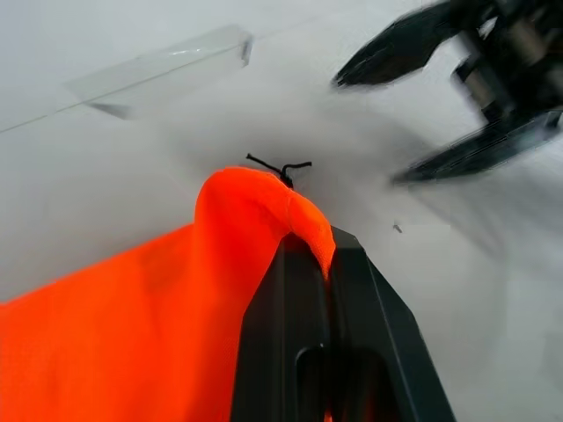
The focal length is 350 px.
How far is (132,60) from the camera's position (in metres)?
0.25

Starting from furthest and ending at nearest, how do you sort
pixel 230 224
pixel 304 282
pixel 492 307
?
1. pixel 492 307
2. pixel 230 224
3. pixel 304 282

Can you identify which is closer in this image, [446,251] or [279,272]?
[279,272]

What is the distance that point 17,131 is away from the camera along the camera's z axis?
19.3cm

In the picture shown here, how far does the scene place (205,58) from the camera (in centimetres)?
27.5

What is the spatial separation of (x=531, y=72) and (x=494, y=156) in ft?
0.11

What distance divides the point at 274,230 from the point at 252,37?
0.875 feet

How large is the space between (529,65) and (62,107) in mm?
244

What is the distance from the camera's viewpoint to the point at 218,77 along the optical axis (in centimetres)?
26.4

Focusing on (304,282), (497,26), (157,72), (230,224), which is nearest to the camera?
(304,282)

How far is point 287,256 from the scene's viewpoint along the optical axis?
0.07 metres

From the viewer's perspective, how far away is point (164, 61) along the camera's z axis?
0.857ft

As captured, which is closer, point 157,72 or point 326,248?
point 326,248

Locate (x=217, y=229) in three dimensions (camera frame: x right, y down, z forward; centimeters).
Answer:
(-2.1, 0.6, 11.6)

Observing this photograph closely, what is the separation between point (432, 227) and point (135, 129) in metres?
0.19

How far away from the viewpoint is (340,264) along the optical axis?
0.227 feet

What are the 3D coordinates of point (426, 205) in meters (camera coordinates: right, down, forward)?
(0.095, -0.004, 0.228)

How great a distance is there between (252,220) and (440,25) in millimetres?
122

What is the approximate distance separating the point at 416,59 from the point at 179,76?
0.557 ft

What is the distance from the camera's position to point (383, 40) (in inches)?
5.86

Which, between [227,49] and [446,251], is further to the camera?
[227,49]

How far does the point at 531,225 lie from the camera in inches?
9.43

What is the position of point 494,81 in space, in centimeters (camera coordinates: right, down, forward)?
(9.2, -5.6, 14.8)
